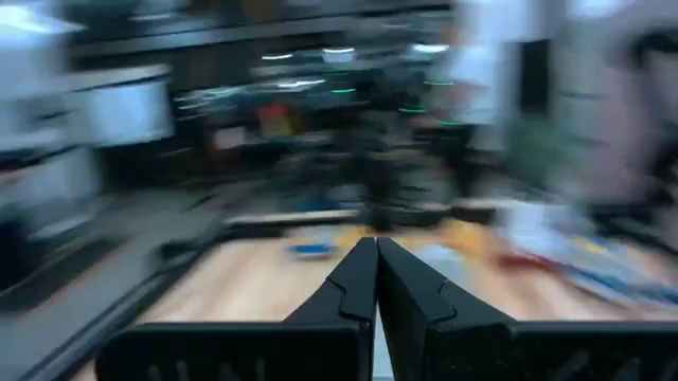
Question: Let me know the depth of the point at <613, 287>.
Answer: Somewhere near 45.6 cm.

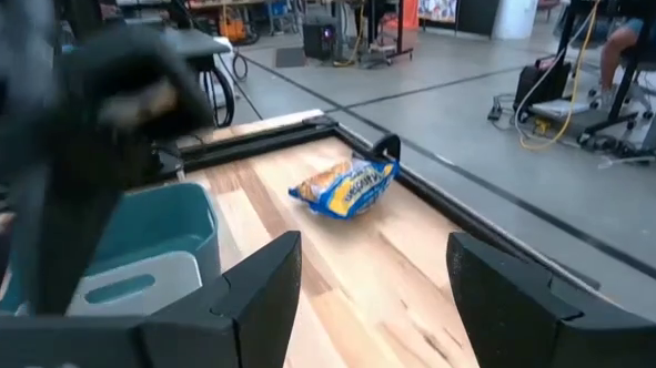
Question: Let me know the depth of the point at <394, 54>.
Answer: Somewhere near 546.8 cm.

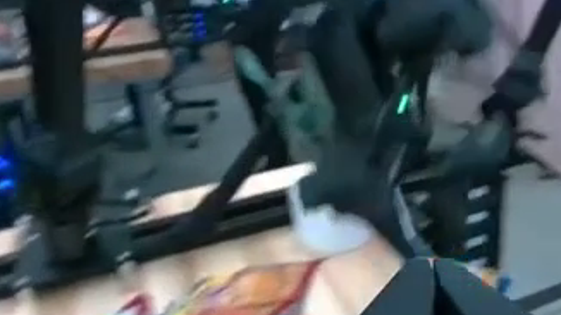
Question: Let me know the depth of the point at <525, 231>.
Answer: Somewhere near 241.3 cm.

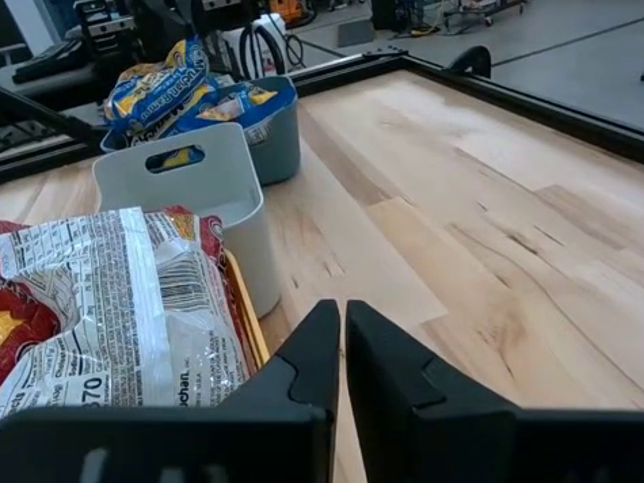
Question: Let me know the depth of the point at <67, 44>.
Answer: Somewhere near 101.3 cm.

